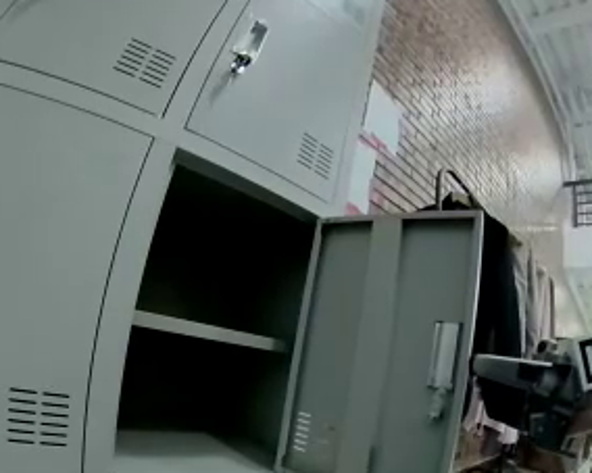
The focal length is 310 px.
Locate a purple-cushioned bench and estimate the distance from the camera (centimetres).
I can't find the purple-cushioned bench in this picture.

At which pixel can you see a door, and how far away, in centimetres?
(395, 351), 38.2 centimetres

